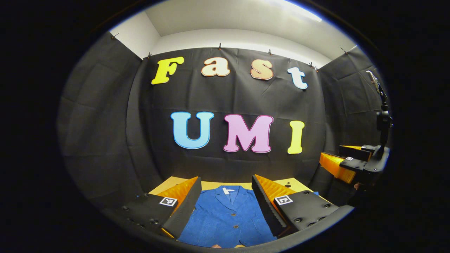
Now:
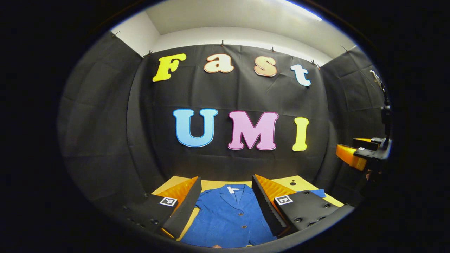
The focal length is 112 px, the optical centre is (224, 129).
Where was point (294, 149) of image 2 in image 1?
[289, 151]
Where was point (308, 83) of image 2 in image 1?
[304, 85]
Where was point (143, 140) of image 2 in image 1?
[142, 141]
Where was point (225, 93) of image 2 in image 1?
[221, 96]
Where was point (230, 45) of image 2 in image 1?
[227, 48]
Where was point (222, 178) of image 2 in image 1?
[217, 179]
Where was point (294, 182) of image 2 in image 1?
[289, 185]
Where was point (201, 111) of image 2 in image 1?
[197, 114]
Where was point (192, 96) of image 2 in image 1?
[189, 99]
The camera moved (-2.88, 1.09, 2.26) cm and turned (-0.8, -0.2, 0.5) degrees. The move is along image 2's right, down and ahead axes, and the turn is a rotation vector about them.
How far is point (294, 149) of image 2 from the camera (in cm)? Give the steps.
Match in image 1: (289, 151)
Lens distortion: too large to triangulate
Estimated depth: about 78.9 cm
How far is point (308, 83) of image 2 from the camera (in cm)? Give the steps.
Match in image 1: (304, 85)
Lens distortion: too large to triangulate
Estimated depth: about 76.3 cm
